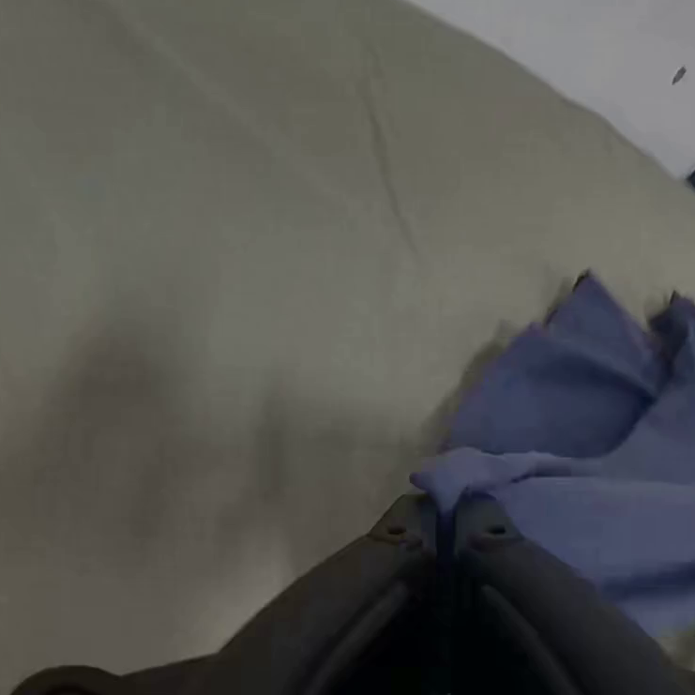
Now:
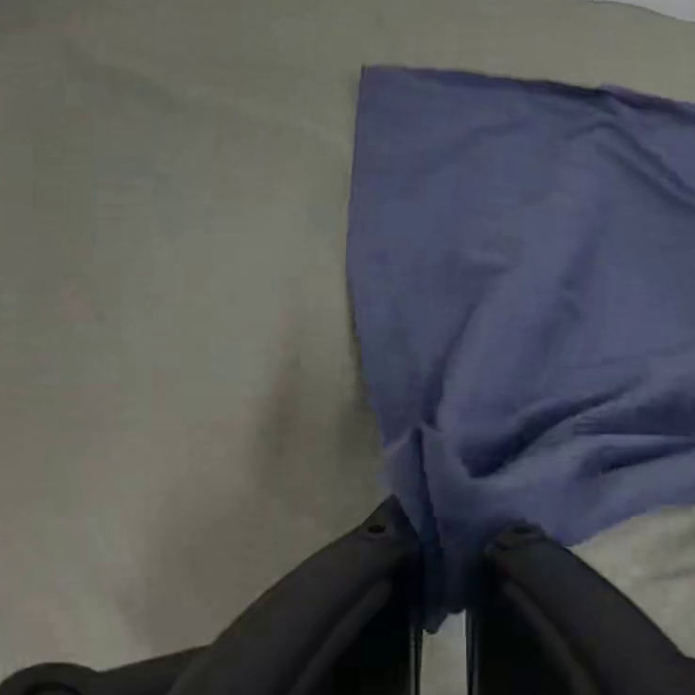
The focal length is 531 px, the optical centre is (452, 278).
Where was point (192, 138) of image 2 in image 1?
[139, 105]
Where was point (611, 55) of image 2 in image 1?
[569, 166]
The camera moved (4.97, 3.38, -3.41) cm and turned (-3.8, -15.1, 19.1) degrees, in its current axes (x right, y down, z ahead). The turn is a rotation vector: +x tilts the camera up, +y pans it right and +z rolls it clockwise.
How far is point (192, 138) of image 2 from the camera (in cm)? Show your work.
In image 1: (139, 105)
Lens distortion: too large to triangulate
Depth by eye ≈ 36.6 cm
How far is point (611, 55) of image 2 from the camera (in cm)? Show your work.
In image 1: (569, 166)
Lens distortion: too large to triangulate
Depth by eye ≈ 65.9 cm
